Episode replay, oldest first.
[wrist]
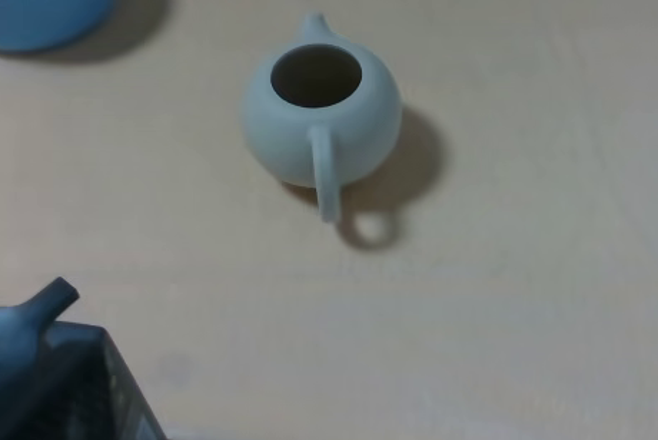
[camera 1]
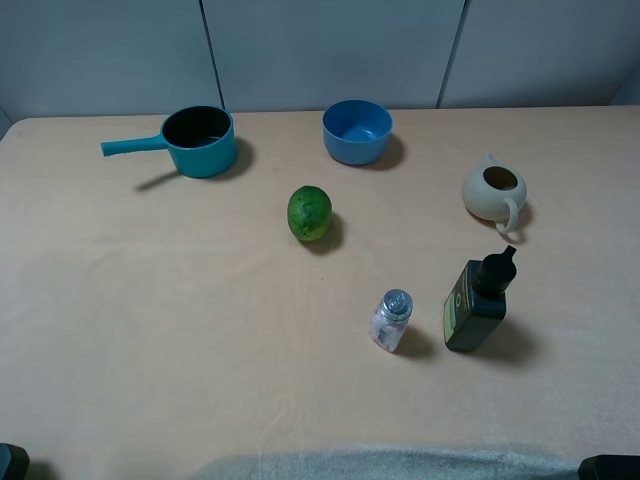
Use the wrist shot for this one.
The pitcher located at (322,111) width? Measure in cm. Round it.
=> Roughly 8 cm.
